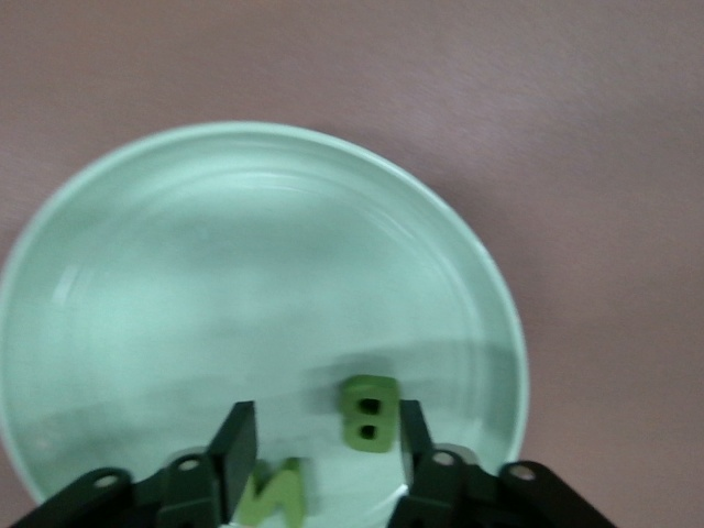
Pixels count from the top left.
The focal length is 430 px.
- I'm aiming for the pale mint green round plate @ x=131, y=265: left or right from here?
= left
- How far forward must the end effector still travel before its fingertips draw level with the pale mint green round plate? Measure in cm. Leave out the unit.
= 1.1
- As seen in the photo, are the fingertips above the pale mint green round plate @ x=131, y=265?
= no
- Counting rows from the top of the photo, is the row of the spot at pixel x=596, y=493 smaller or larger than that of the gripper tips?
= larger
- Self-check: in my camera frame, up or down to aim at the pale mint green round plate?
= up
